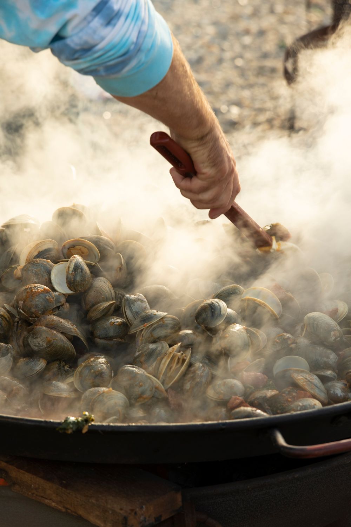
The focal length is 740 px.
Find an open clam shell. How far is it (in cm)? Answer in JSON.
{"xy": [173, 365], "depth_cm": 100.8}
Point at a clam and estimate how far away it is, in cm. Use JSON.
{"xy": [61, 326], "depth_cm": 106.3}
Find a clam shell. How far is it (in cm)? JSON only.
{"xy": [50, 344], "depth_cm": 102.9}
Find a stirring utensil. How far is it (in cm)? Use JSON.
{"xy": [190, 171], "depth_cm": 106.8}
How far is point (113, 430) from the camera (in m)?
0.866
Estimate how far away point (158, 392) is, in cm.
99.3
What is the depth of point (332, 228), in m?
1.374
